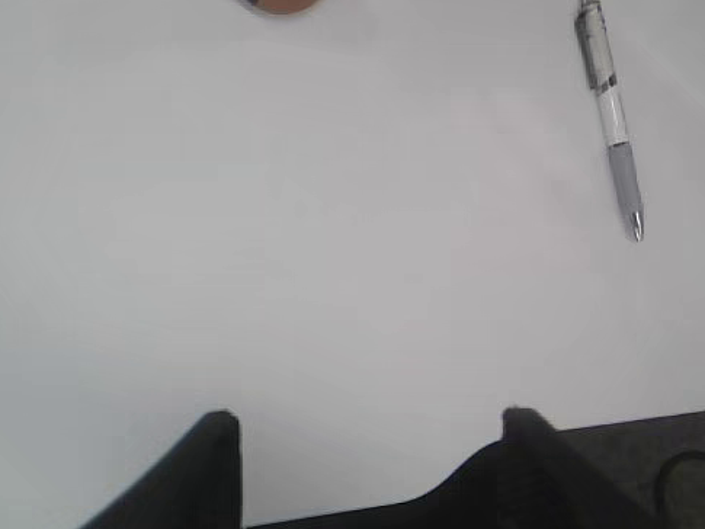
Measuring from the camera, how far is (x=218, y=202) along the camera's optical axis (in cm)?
35.6

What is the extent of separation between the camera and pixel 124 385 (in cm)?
33.6

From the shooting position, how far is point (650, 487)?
121.0cm

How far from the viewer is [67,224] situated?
0.339m

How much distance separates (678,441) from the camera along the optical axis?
123.0 cm

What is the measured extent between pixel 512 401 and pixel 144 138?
0.231 metres

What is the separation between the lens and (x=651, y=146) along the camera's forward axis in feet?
1.358

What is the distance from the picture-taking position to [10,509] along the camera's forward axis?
0.320 meters

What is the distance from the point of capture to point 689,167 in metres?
0.418

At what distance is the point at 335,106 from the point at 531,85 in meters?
0.114

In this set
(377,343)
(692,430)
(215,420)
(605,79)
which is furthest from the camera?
(692,430)

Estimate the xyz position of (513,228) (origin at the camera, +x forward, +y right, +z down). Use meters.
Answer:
(0.390, 0.088, -0.019)

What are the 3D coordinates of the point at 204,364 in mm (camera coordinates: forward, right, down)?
(345, -72, 48)

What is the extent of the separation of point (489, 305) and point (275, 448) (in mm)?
134

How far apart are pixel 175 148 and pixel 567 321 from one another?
8.90 inches

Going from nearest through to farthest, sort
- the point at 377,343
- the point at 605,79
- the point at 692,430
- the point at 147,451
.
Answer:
the point at 147,451 → the point at 377,343 → the point at 605,79 → the point at 692,430

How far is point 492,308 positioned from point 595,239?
0.242 feet

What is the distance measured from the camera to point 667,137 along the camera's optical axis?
417 mm

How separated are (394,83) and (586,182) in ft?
0.398

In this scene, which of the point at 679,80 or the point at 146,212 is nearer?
the point at 146,212

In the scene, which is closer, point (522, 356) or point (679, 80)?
point (522, 356)

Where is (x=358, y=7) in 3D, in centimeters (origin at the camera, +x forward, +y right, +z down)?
(38.5, 0.3, -13.7)

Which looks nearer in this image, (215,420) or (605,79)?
(215,420)
